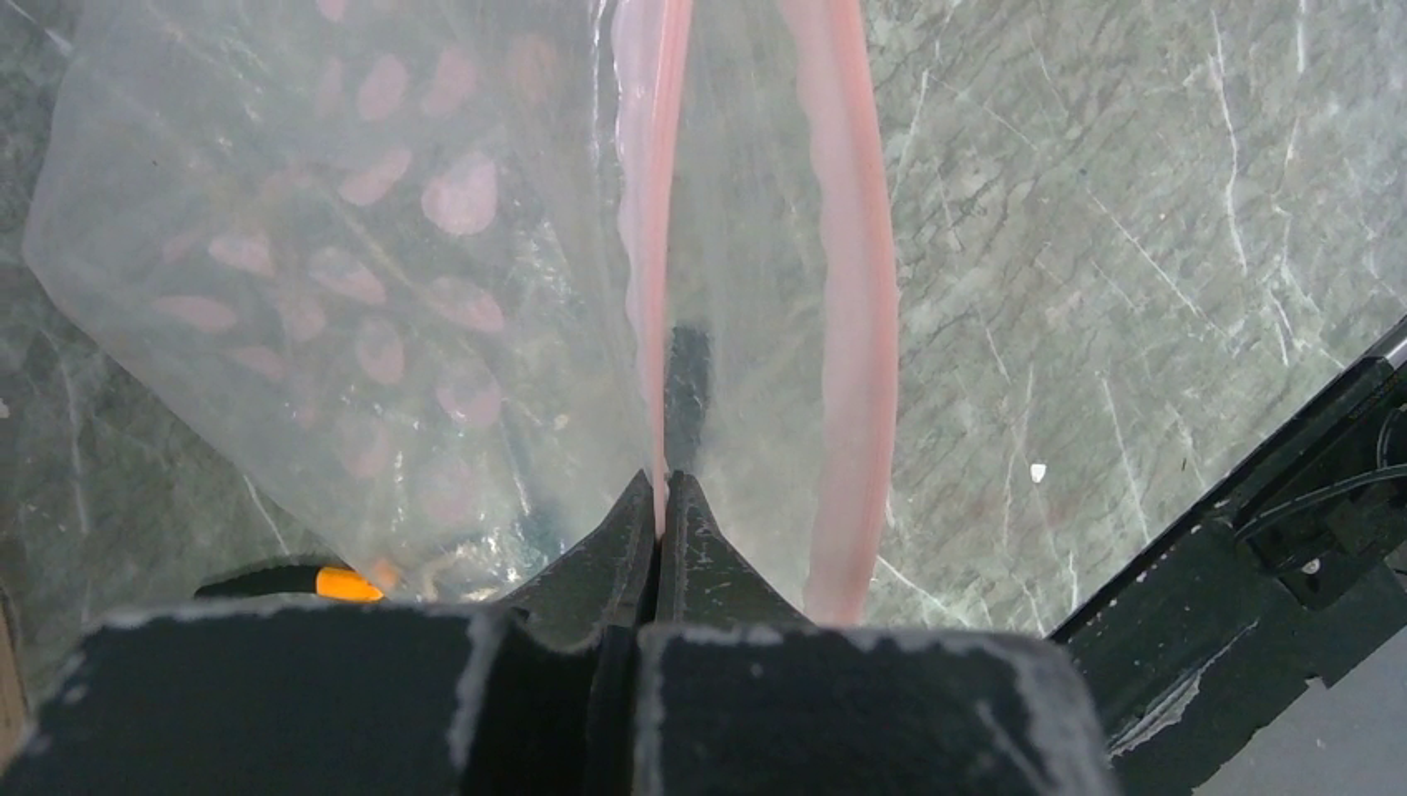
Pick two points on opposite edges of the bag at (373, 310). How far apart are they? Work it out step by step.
Physical span ≈ 39.1 cm
Opposite edges: (63, 310), (895, 310)
Span in the image = 895 − 63 = 832 px
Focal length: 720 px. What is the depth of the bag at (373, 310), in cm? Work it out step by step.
Distance from the camera = focal length × physical span / span in the image = 720 × 39.1 / 832 = 33.8 cm
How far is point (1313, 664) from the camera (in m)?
0.387
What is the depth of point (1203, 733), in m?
0.384
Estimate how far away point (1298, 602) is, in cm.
38.3
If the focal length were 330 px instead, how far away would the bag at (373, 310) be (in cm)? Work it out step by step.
Distance from the camera = focal length × physical span / span in the image = 330 × 39.1 / 832 = 15.5 cm
